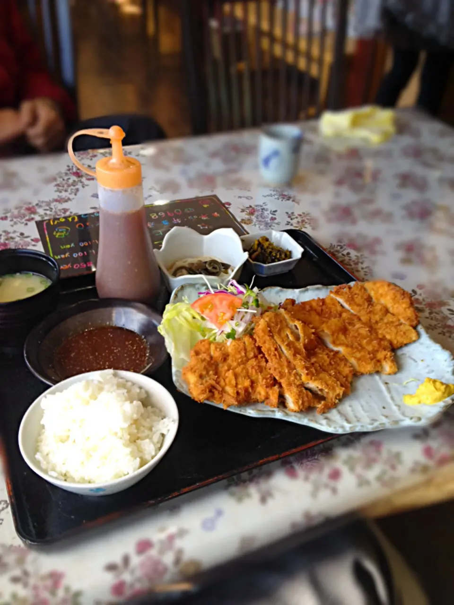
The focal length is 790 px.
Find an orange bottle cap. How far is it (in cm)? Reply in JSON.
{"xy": [112, 164], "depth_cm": 71.1}
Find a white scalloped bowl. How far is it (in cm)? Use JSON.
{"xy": [200, 247], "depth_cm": 85.2}
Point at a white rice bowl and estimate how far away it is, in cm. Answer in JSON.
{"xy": [97, 429], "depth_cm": 62.8}
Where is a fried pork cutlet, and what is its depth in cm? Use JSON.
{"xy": [345, 334], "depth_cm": 73.2}
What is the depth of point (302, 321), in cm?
73.5
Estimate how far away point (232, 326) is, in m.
0.722
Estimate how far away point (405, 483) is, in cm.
64.3
